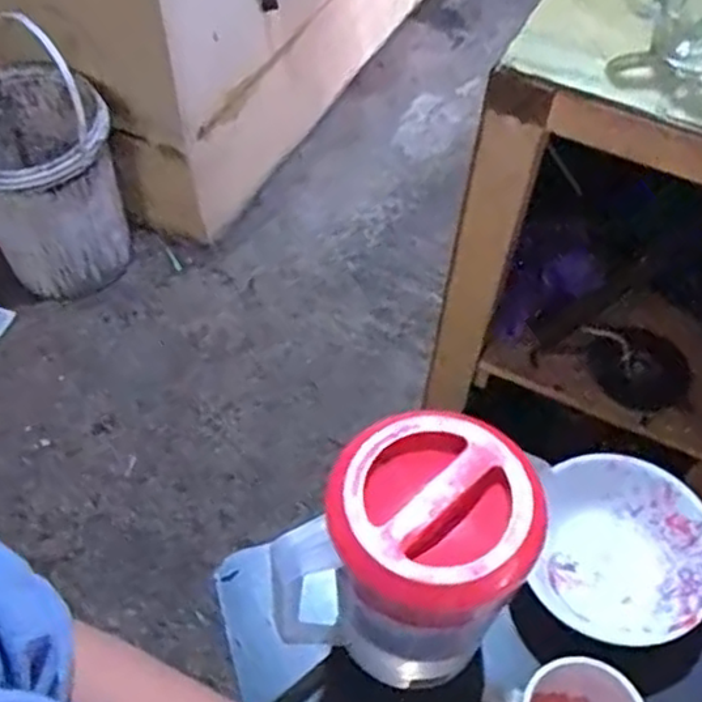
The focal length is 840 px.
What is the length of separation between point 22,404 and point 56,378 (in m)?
0.090

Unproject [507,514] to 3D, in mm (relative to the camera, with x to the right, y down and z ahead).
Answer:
(92, 97, 494)

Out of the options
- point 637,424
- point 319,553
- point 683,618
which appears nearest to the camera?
point 319,553

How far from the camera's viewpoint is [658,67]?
0.610 meters

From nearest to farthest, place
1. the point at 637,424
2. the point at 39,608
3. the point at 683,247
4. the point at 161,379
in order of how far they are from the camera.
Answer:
the point at 39,608
the point at 683,247
the point at 637,424
the point at 161,379

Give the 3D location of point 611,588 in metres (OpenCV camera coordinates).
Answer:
(0.213, 0.196, 0.686)

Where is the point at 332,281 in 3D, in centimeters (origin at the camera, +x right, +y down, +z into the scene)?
(-4.0, -14.5, 181.5)

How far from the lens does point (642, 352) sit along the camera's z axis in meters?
0.842

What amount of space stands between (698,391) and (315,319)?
3.314ft

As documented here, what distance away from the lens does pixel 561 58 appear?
60.0 cm

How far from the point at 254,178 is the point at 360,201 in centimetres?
24.8

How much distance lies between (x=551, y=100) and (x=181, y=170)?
1.335m

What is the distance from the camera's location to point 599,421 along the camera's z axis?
87.8cm

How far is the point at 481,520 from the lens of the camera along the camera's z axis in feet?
1.622

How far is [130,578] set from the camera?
56.97 inches

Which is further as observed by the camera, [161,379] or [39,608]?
[161,379]

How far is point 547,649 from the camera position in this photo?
63.8 centimetres

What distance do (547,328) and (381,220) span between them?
113.7cm

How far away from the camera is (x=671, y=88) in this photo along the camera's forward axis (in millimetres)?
597

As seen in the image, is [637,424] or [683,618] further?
[637,424]

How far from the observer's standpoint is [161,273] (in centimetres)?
184.4

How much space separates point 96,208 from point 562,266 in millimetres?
1131

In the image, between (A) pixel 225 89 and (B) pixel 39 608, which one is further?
(A) pixel 225 89
